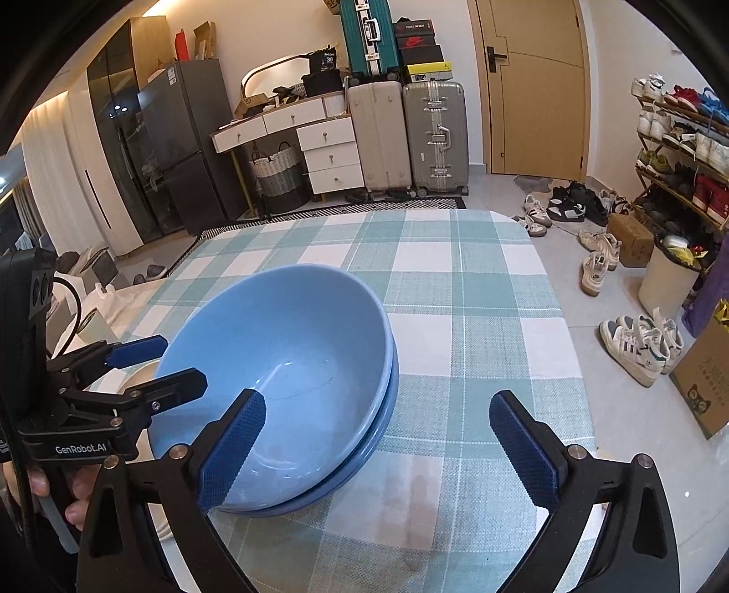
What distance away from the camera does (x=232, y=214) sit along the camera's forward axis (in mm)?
2108

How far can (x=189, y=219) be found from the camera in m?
2.08

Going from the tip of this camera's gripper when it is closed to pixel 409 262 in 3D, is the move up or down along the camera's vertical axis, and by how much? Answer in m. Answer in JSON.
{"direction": "up", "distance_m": 0.115}

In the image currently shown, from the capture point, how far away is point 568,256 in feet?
3.90

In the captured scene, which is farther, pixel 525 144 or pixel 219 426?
pixel 525 144

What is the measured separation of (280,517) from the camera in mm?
179

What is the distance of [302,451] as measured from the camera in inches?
8.10

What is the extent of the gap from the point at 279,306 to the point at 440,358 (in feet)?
0.55

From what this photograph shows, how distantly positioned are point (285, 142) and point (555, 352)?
2402 mm

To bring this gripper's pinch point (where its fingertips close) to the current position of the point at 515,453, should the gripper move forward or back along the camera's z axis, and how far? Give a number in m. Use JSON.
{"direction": "back", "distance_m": 0.047}

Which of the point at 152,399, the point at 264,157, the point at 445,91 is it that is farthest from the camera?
the point at 264,157

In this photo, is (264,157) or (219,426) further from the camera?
(264,157)

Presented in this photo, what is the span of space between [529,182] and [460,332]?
2433 millimetres

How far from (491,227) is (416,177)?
1529mm

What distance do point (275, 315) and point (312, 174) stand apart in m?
1.92

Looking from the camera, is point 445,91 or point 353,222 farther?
point 445,91

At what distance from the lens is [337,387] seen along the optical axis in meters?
0.23

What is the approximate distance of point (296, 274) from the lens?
0.805 ft

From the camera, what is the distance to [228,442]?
0.08 meters

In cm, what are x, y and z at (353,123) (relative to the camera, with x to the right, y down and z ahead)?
(-15.8, -126.6, 152.8)

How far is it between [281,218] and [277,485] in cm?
214.4

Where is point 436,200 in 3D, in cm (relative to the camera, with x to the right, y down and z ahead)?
(40.1, -78.5, 177.5)

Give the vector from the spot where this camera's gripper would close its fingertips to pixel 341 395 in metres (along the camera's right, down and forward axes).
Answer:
(-0.032, 0.031, 0.099)

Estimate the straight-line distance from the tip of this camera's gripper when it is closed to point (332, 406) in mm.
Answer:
112

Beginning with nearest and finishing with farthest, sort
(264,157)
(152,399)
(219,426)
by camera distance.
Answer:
1. (219,426)
2. (152,399)
3. (264,157)

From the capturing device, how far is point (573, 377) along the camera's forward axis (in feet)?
0.76

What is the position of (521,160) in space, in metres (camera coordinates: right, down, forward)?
(1.322, -1.424, 2.046)
